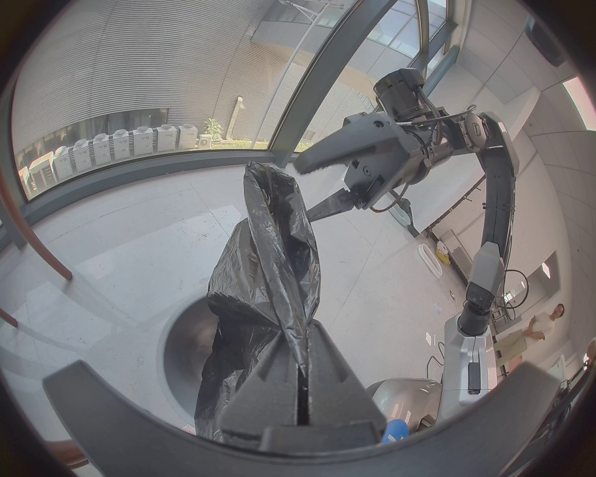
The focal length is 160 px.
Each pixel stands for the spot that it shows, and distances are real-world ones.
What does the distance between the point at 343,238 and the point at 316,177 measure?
2.150 ft

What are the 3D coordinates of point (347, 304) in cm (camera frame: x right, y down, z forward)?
(22.5, 29.6, 68.0)

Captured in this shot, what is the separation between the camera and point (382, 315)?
73.1cm

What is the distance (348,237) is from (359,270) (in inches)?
9.87

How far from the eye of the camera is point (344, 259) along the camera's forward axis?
0.875 metres

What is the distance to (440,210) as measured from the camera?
164.3 centimetres

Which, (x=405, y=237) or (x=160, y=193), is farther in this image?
(x=405, y=237)

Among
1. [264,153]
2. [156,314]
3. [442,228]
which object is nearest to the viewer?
[156,314]

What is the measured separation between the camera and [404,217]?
1.918 m

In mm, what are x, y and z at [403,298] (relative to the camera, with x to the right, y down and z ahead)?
(701, 392, 915)

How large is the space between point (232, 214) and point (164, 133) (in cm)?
49.6

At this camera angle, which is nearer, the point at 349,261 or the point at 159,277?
the point at 159,277

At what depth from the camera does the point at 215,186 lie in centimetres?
74.9

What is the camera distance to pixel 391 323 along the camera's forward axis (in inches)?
28.45

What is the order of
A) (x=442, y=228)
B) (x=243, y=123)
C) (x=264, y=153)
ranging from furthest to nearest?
1. (x=442, y=228)
2. (x=264, y=153)
3. (x=243, y=123)

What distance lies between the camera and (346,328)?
59.6 centimetres

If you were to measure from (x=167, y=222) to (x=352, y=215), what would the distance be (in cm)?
124.4

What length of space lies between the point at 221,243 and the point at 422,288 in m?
1.531

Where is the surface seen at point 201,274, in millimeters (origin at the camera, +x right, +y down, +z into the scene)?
(-311, 116, 466)

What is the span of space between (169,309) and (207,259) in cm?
20.6

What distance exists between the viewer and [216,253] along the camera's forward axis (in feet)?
1.766

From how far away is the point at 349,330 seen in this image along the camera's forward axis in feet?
1.947

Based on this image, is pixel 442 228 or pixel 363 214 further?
pixel 442 228
